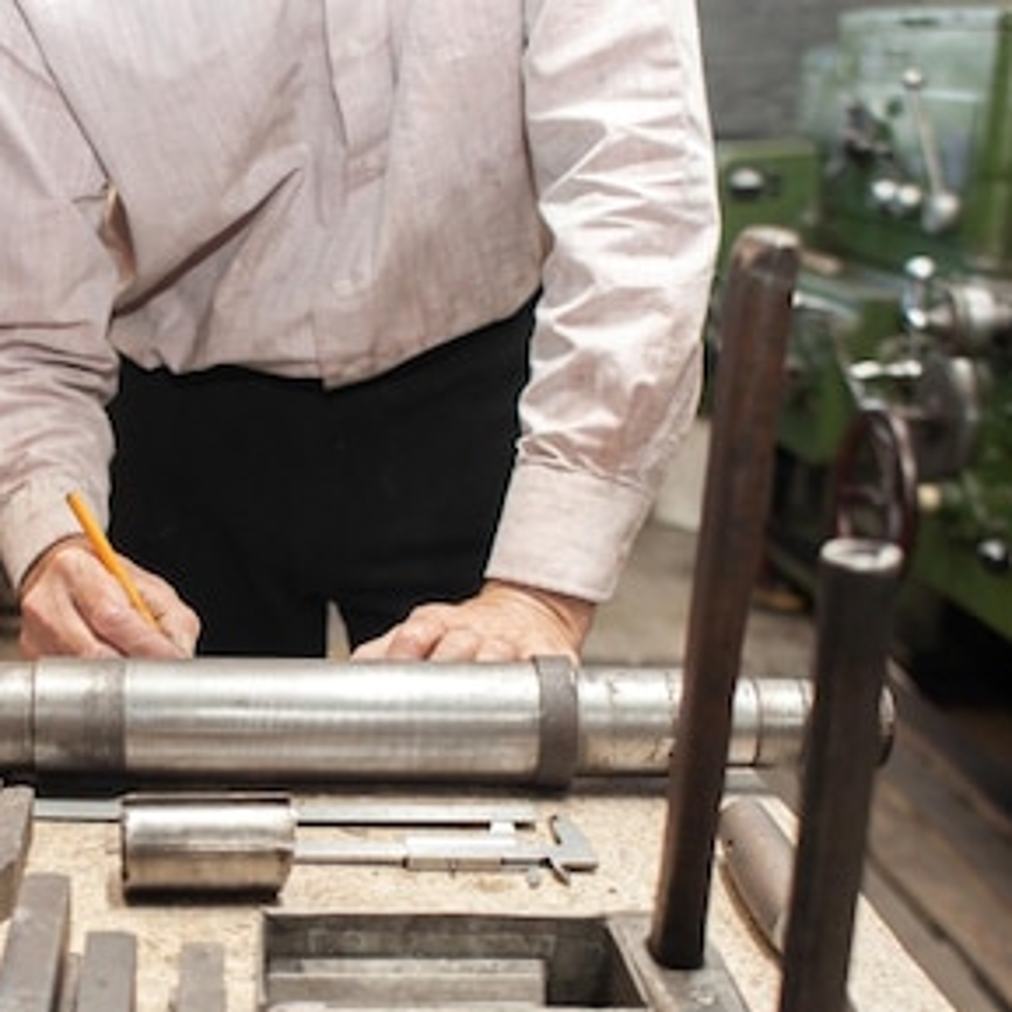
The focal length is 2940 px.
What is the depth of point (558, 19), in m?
1.914
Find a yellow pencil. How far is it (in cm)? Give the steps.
Position in the image: (110, 558)
Opposite edges: (68, 491), (159, 632)
Size in the image = √((159 − 68)² + (632 − 491)²) = 168 px
Actual size ≈ 10.7 cm
Distance = focal length × actual size ÷ size in the image = 2940 × 10.7 ÷ 168 = 187.2 cm
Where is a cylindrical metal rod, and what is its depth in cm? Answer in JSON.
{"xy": [250, 723], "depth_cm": 163.3}
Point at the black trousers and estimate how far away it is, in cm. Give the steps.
Position in the image: (320, 488)
Opposite edges: (113, 534), (513, 446)
Size in the image = √((513 − 113)² + (534 − 446)²) = 410 px
Actual size ≈ 30.9 cm
Distance = focal length × actual size ÷ size in the image = 2940 × 30.9 ÷ 410 = 221.6 cm
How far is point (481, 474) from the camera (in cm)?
221.1
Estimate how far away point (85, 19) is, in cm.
195.8
